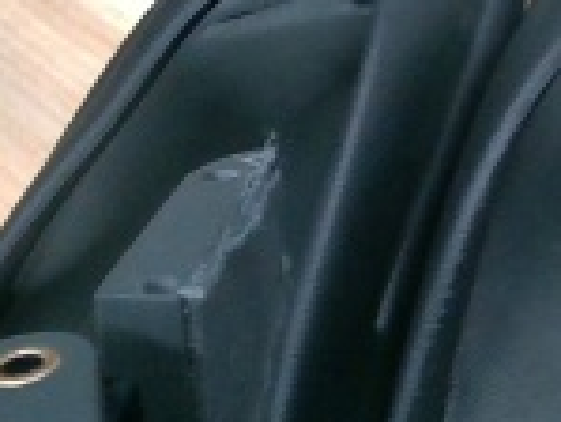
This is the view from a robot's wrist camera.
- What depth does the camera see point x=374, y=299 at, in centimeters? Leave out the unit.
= 15.5
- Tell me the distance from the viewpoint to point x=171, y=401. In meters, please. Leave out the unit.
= 0.073
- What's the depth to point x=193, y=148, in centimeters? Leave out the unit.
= 20.3
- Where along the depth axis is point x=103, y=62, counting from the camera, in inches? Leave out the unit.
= 11.0
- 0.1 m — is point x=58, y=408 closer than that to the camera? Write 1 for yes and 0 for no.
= 1
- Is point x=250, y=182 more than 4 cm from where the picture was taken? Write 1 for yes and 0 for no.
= 1
